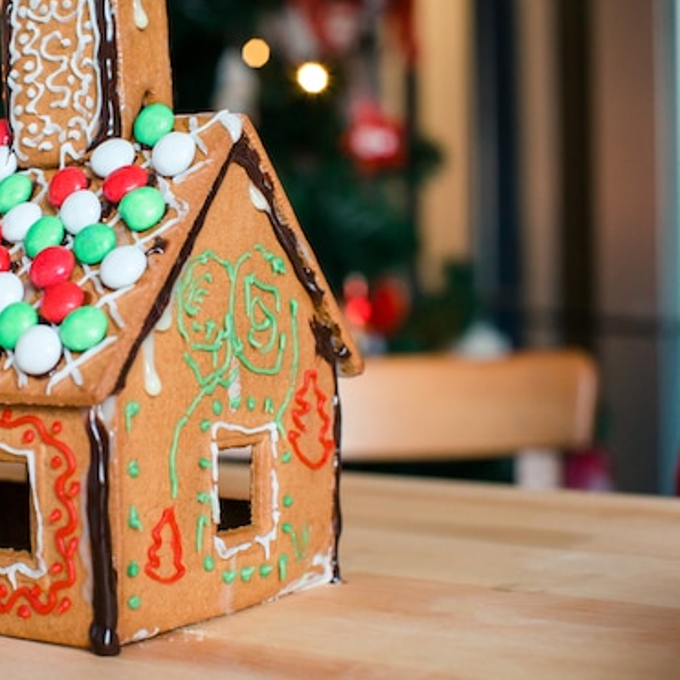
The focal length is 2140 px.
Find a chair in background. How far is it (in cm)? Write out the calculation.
Position in the image: (471, 409)
Opposite edges: (341, 413), (594, 407)
Size in pixels = √((594 - 341)² + (413 - 407)²) = 253 px
Actual size ≈ 25.0 cm
Depth = focal length × actual size / size in pixels = 2140 × 25.0 / 253 = 211.5 cm
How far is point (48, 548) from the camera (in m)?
1.244
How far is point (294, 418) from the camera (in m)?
1.361
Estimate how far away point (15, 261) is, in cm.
128.9
